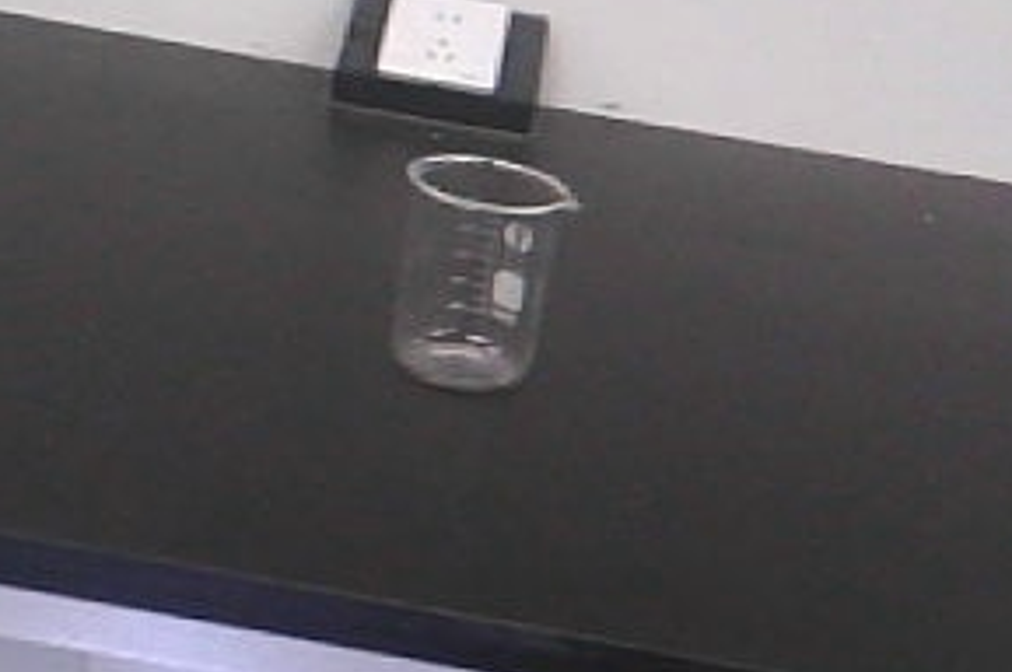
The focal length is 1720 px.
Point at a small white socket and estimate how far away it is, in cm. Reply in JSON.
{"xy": [442, 40], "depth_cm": 125.5}
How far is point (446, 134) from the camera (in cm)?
120.3
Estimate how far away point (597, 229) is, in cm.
107.4
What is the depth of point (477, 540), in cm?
69.9
